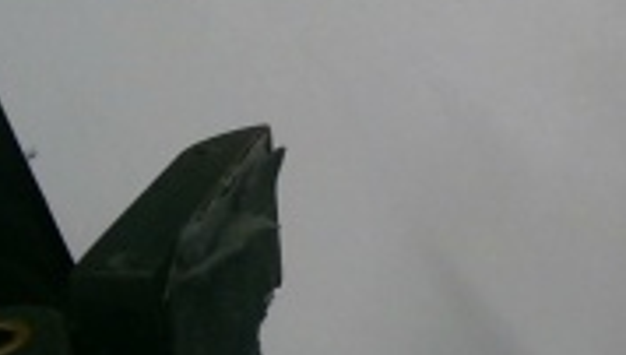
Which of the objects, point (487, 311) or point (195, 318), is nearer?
point (195, 318)

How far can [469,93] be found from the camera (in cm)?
21.4

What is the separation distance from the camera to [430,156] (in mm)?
208

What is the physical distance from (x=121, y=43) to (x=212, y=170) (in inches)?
6.86

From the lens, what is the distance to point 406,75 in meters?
0.222

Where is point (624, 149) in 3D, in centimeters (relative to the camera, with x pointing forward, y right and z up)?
(19.3, 8.3, 0.7)

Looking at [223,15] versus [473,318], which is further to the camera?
[223,15]

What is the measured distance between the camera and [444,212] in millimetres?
199

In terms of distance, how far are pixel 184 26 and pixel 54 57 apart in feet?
0.138

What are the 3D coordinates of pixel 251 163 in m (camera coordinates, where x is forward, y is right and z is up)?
(0.095, -0.007, 0.002)

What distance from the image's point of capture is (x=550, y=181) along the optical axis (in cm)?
19.4

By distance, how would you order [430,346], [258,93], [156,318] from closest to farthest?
[156,318], [430,346], [258,93]

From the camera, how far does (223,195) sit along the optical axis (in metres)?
0.088

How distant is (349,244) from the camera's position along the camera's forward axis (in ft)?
0.662

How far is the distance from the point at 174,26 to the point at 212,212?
0.585ft

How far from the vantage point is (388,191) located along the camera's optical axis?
206 millimetres

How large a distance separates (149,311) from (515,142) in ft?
0.488

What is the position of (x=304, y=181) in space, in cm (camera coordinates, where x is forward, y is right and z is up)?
(21.4, -0.1, -0.1)

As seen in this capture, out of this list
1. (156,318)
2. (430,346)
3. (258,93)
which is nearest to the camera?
(156,318)

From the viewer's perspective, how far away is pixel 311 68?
0.231 m

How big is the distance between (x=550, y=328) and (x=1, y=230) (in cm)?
23.7

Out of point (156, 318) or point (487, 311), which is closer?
point (156, 318)

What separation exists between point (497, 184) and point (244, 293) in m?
0.123
